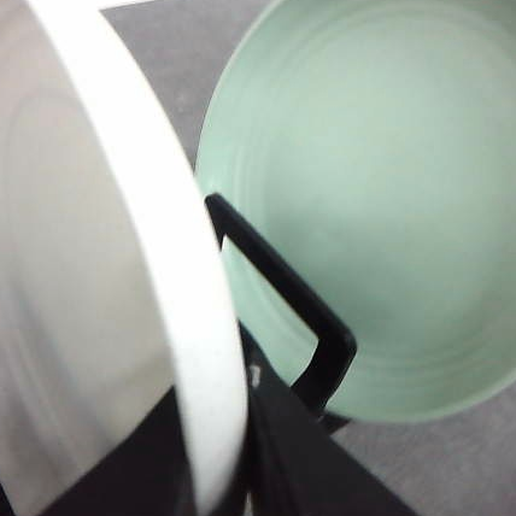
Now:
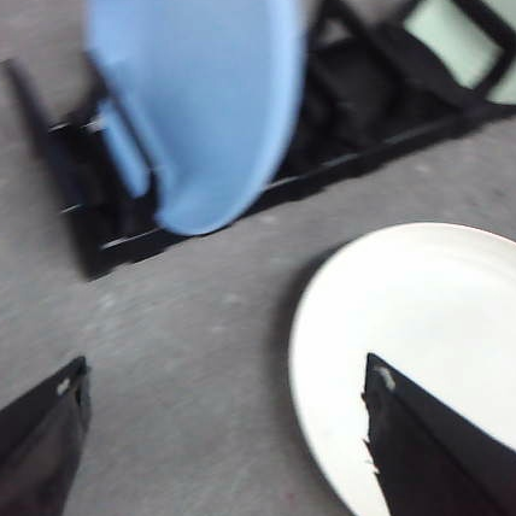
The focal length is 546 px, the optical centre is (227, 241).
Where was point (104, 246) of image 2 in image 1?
out of view
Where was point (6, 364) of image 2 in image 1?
out of view
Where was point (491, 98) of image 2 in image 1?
[320, 406]
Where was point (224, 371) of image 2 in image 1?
out of view
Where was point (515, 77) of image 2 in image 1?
[350, 374]
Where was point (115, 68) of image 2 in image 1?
out of view
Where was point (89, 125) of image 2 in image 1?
out of view
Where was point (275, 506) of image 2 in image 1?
out of view
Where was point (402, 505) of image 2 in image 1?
on the gripper
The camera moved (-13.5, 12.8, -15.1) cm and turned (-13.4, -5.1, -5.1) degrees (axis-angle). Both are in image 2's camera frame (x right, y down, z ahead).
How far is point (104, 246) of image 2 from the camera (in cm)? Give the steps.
Match in image 1: out of view, so can't triangulate
Depth ~ 33.7 cm
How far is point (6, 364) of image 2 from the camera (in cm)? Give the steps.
Match in image 1: out of view, so can't triangulate
Depth ~ 31.9 cm
